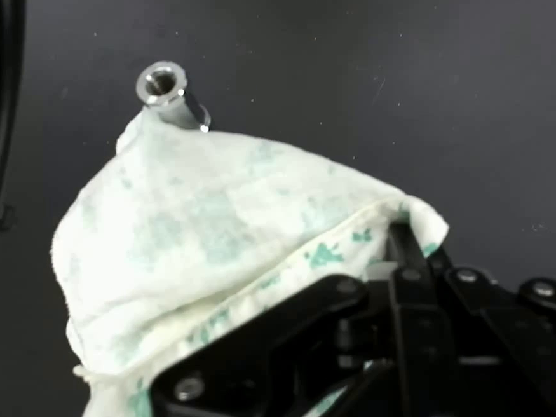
Seen from the camera, the surface at (55, 135) lies at a depth of 39.1 centimetres.
Along the camera's viewing axis, the surface at (312, 292) is 11.7 centimetres out.
The surface at (408, 19) sits 37.0 centimetres from the camera.
The direct distance between the surface at (21, 183) and the surface at (312, 292) works out to 34.8 centimetres.
When the surface at (152, 2) and the surface at (379, 305) are compared by distance to the camera, the closer is the surface at (379, 305).
In camera coordinates, the surface at (417, 163) has a depth of 36.7 centimetres.
The surface at (21, 183) has a depth from the camera of 39.3 centimetres.
